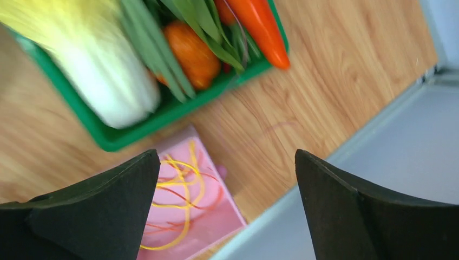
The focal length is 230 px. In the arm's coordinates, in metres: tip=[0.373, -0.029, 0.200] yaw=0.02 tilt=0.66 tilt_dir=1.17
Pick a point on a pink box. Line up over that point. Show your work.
Pink box: pixel (217, 222)
Going straight down, the gripper lands at: (189, 114)
Offset right in the picture ≈ 0.034 m
Offset up in the picture ≈ -0.173 m
Picture right, in the arm's axes = (cos(yaw), sin(yaw)) = (cos(0.02), sin(0.02)) = (1.000, 0.020)
Picture up, in the arm's axes = (-sin(yaw), cos(yaw)) = (-0.020, 1.000)
Move = offset right · picture right + offset up · picture up = 0.034 · (1.000, 0.020) + (-0.173) · (-0.020, 1.000) = (0.037, -0.172) m
Target = tip + move = (0.373, -0.029) + (0.037, -0.172) = (0.410, -0.201) m
Distance to move = √(0.037² + (-0.172)²) = 0.176 m
Lined up already (within 0.02 m)? 0.176 ≥ 0.02, so no
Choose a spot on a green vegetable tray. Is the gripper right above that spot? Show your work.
Green vegetable tray: pixel (112, 138)
Going straight down, the gripper lands at: (189, 114)
Offset right in the picture ≈ -0.087 m
Offset up in the picture ≈ -0.022 m
Picture right, in the arm's axes = (cos(yaw), sin(yaw)) = (cos(0.02), sin(0.02)) = (1.000, 0.020)
Picture up, in the arm's axes = (-sin(yaw), cos(yaw)) = (-0.020, 1.000)
Move = offset right · picture right + offset up · picture up = -0.087 · (1.000, 0.020) + (-0.022) · (-0.020, 1.000) = (-0.087, -0.024) m
Target = tip + move = (0.373, -0.029) + (-0.087, -0.024) = (0.286, -0.053) m
Distance to move = √((-0.087)² + (-0.024)²) = 0.090 m
Lined up (within 0.02 m)? 0.090 ≥ 0.02, so no
